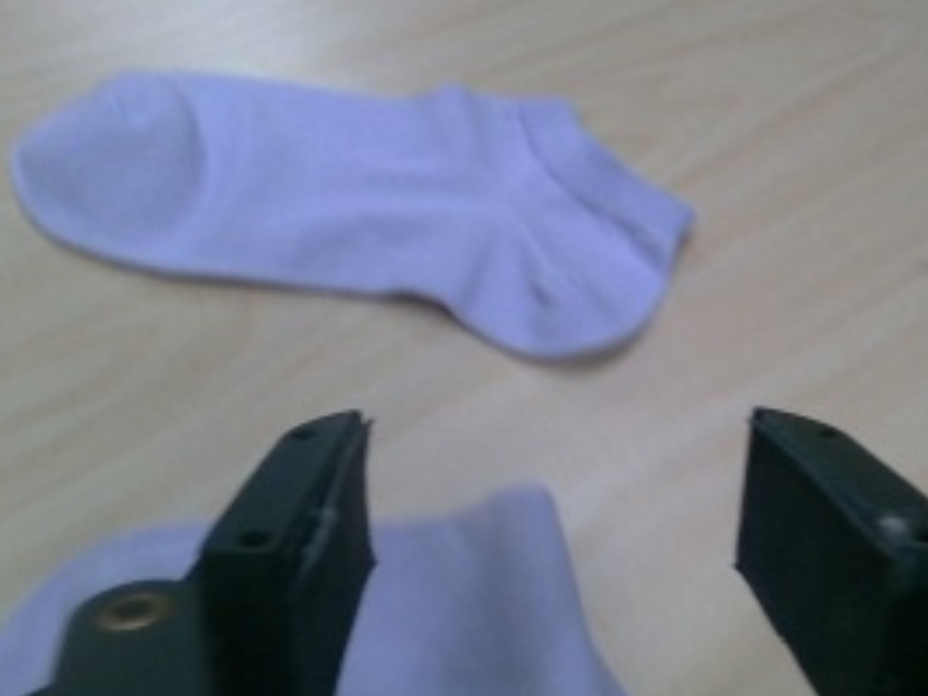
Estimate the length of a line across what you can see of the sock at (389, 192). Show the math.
True size ≈ 19.4 cm
Edges: (52, 117), (674, 257)
Apparent size = √((674 − 52)² + (257 − 117)²) = 638 px
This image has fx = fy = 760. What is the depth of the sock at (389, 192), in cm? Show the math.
Distance from the camera = focal length × true size ÷ apparent size = 760 × 19.4 ÷ 638 = 23.1 cm
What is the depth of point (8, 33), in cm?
25.1
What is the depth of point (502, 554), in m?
0.174
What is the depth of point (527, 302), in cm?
21.2
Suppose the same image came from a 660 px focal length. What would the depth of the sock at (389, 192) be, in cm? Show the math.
Distance from the camera = focal length × true size ÷ apparent size = 660 × 19.4 ÷ 638 = 20.1 cm
